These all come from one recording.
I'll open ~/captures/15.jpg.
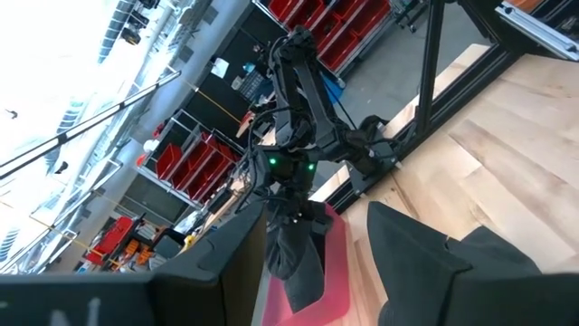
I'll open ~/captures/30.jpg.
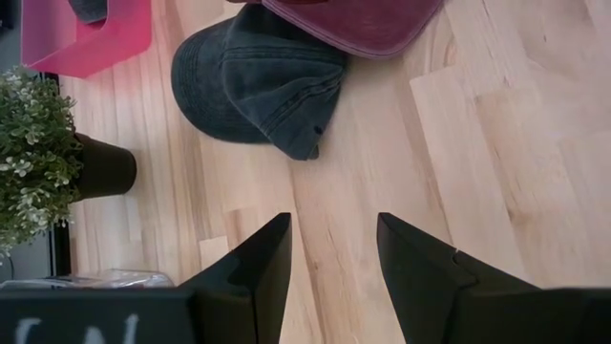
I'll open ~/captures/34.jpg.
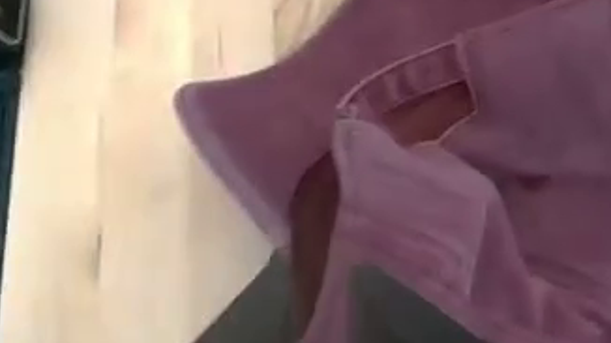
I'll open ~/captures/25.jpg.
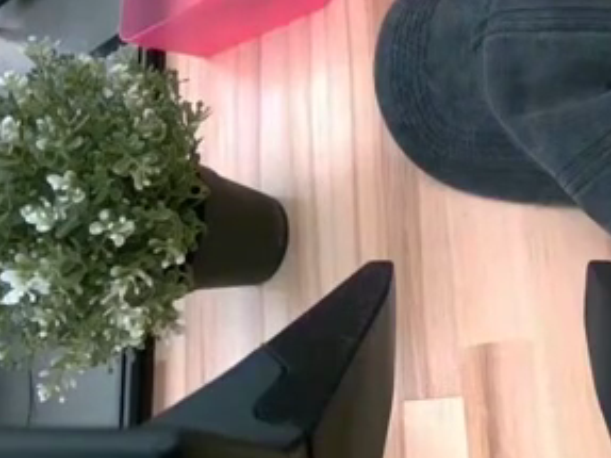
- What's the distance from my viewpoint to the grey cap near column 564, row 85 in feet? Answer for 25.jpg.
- The distance from the camera to the grey cap near column 564, row 85 is 0.9 ft.
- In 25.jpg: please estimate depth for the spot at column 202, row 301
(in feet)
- The depth of the spot at column 202, row 301 is 1.8 ft.
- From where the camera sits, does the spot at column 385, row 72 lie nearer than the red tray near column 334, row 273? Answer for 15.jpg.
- no
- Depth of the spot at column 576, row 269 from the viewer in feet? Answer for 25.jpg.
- The estimated depth of the spot at column 576, row 269 from the camera is 1.1 ft.
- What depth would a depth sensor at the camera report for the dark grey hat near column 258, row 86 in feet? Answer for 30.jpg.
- The dark grey hat near column 258, row 86 appears at a camera distance of 1.0 ft.
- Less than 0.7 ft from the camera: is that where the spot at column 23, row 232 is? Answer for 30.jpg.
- no
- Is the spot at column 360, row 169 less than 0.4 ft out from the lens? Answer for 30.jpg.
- no
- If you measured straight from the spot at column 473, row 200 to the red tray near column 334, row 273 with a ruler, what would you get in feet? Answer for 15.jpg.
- Measured point to point, the spot at column 473, row 200 and the red tray near column 334, row 273 are 0.8 ft apart.
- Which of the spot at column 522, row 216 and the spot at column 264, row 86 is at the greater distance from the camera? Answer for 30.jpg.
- Of the pair the spot at column 522, row 216 and the spot at column 264, row 86, the one farther out is the spot at column 264, row 86.
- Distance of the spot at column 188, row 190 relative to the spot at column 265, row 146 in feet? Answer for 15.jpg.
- The Euclidean distance from the spot at column 265, row 146 to the spot at column 188, row 190 measures 16.1 ft.
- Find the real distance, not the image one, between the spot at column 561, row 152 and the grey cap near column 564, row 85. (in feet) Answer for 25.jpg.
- As the crow flies, the spot at column 561, row 152 to the grey cap near column 564, row 85 is 0.1 ft.
